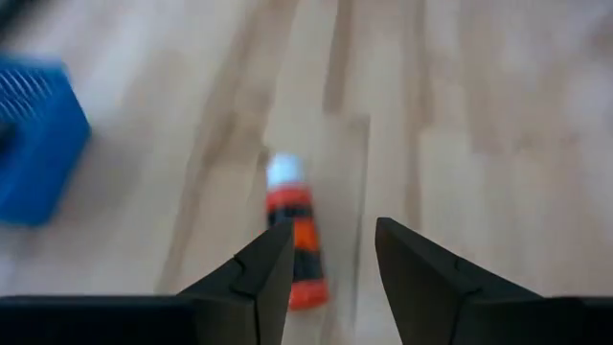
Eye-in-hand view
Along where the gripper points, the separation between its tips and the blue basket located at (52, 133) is 11.6 cm.
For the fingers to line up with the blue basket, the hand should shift 19.1 cm left.
